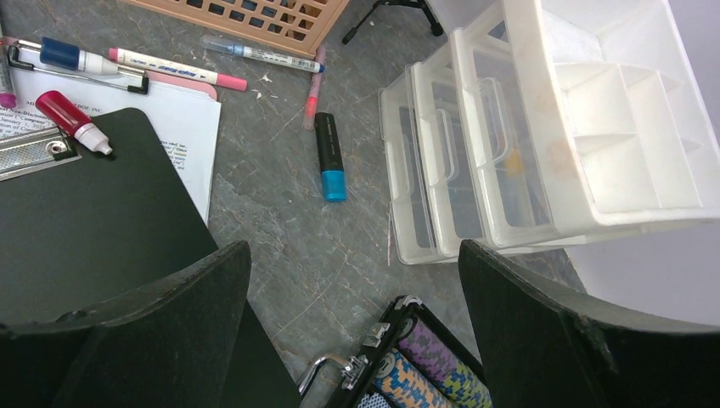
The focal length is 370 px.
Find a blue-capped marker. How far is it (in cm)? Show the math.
Position in the image: (329, 157)
Endpoints: (325, 112), (335, 202)
Size in the image = √((335 − 325)² + (202 − 112)²) = 91 px
Physical size ≈ 10.7 cm
Depth = focal length × physical size / size in the image = 370 × 10.7 / 91 = 43.5 cm
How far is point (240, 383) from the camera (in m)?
0.315
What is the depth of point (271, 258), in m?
0.363
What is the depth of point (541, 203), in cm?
29.4
